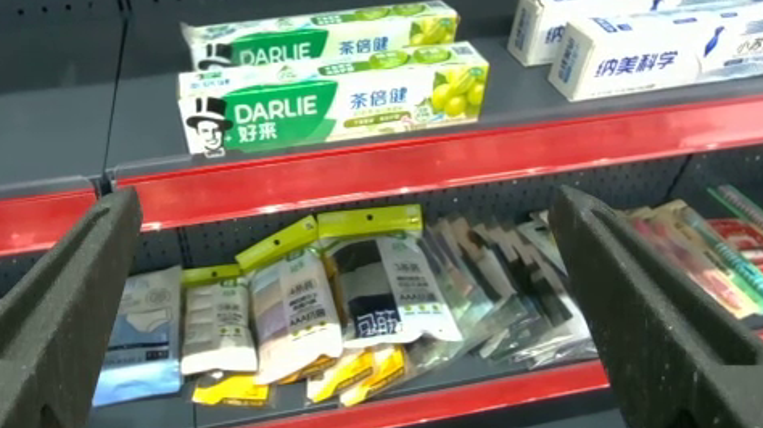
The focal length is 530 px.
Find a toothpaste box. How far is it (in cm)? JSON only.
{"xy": [635, 53], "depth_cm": 42.1}
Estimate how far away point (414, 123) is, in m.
0.41
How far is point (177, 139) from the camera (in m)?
0.42
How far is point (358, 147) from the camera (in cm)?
40.5
